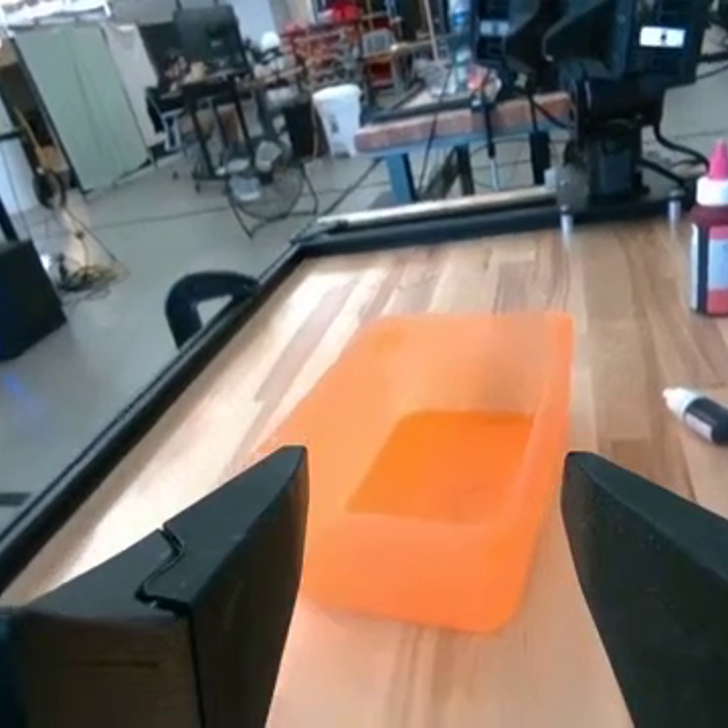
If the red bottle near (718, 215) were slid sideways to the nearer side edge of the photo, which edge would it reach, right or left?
right
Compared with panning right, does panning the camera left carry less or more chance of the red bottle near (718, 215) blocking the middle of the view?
less
